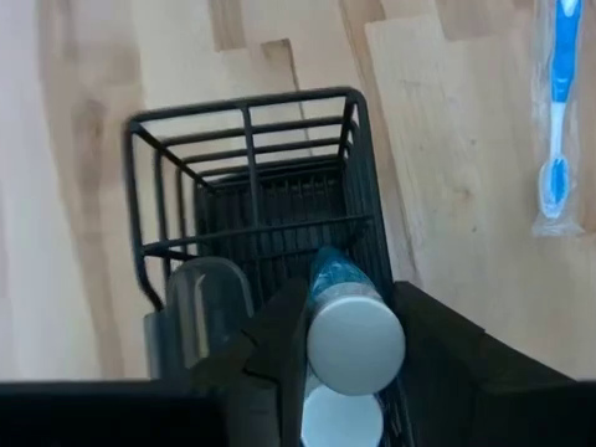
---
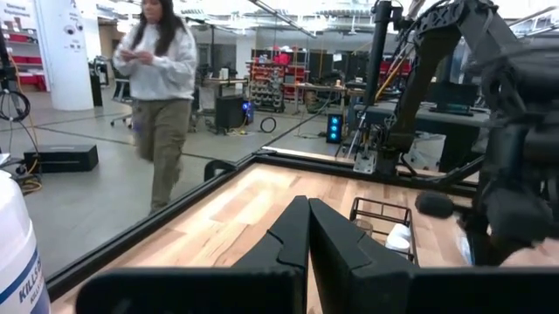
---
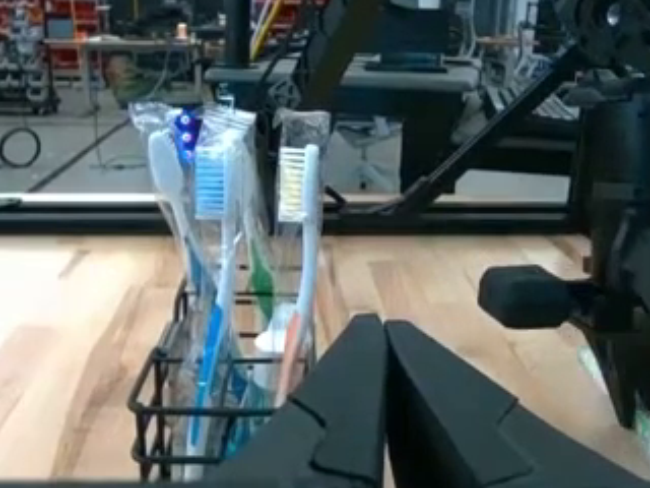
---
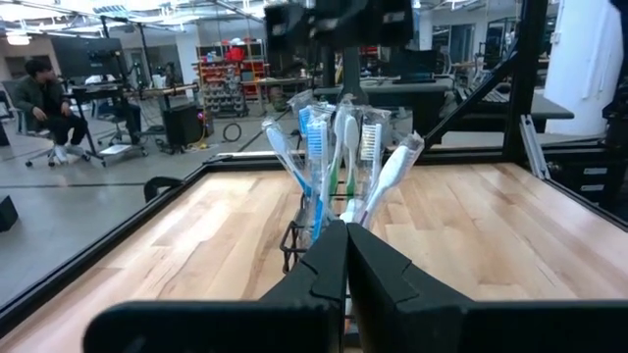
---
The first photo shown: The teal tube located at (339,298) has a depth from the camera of 3 inches.
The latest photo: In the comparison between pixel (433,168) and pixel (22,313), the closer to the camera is pixel (22,313).
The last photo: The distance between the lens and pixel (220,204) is 24 inches.
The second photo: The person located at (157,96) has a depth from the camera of 65 inches.
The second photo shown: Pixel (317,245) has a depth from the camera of 3 inches.
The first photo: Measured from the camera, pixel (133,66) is 10 inches away.
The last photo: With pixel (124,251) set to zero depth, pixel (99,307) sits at -4 inches.
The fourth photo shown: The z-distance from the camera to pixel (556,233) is 17 inches.
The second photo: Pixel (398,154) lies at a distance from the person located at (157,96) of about 57 inches.
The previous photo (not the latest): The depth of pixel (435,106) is 44 inches.
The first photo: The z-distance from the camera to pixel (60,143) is 10 inches.
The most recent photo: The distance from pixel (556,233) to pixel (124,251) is 25 inches.
